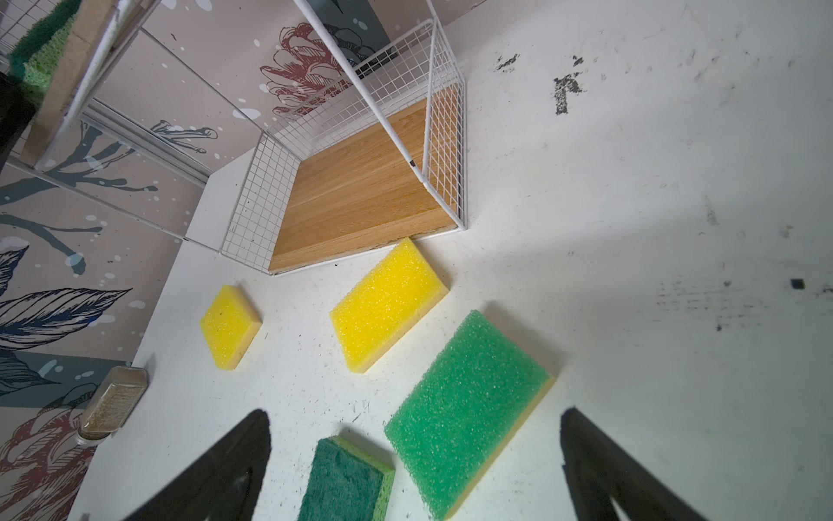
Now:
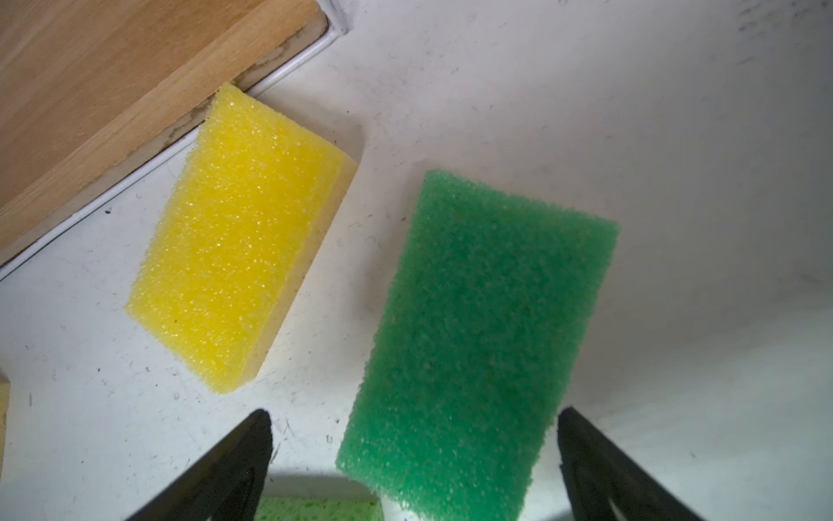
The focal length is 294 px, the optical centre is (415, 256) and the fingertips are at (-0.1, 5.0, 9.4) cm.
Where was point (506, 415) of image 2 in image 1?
[466, 442]
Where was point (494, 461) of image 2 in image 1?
[453, 463]
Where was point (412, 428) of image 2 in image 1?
[423, 428]
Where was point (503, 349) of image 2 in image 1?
[476, 409]
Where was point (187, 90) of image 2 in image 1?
[391, 231]
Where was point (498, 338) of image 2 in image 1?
[476, 403]
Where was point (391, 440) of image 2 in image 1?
[412, 429]
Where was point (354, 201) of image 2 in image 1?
[441, 307]
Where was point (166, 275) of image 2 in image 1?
[351, 306]
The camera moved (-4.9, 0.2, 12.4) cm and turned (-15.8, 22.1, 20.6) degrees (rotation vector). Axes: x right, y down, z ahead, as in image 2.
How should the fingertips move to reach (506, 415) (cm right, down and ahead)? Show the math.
Same point in image 1: (466, 442)
Lens distortion: small
Corrected for the turn = (466, 442) rotated by (15.8, -22.1, -20.6) degrees = (395, 335)
Shift in x = 395 - 506 = -111 px
Pixels from centre = 395 - 415 = -20 px
Depth = (focal length · move right - pixels from centre · move ahead) / shift = (294 · (-4.9) - (-20) · 12.4) / (-111) = (-1440.6 - (-248)) / (-111) = -1192.6 / (-111) = 10.7 cm
Right of the camera ≈ 3.4 cm
Down from the camera ≈ 5.4 cm
Offset = (right, down, depth) - fingertips = (3.4, 5.4, 10.7) - (-0.1, 5.0, 9.4) = (3.5, 0.4, 1.3) cm
Is that point where the fingertips would close? maybe
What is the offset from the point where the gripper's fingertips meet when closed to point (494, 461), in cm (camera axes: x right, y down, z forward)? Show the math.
Same point in image 1: (453, 463)
Lens distortion: small
Corrected for the turn = (453, 463) rotated by (15.8, -22.1, -20.6) degrees = (390, 355)
Shift in y = 355 - 461 = -106 px
Pixels from centre = 355 - 256 = 99 px
Depth = (focal length · move down - pixels from centre · move ahead) / shift = (294 · 0.2 - 99 · 12.4) / (-106) = (58.8 - 1227.6) / (-106) = -1168.8 / (-106) = 11.0 cm
Right of the camera ≈ 3.0 cm
Down from the camera ≈ 7.2 cm
Offset = (right, down, depth) - fingertips = (3.0, 7.2, 11.0) - (-0.1, 5.0, 9.4) = (3.1, 2.2, 1.6) cm
Is that point where the fingertips would close? no
